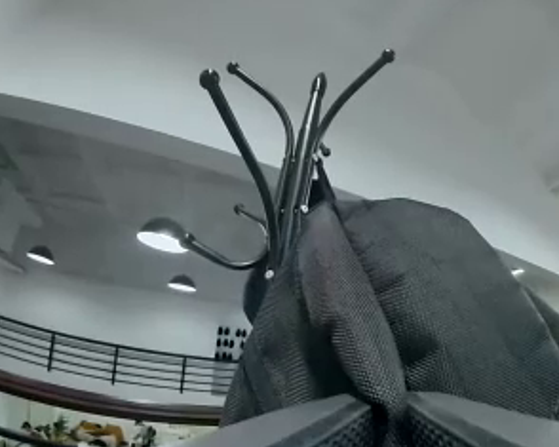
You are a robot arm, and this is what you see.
pixel (173, 331) camera range (feet):
19.8
pixel (419, 137) compared to pixel (185, 295), nearer:
pixel (419, 137)
camera depth of pixel (497, 229) (feet):
6.7
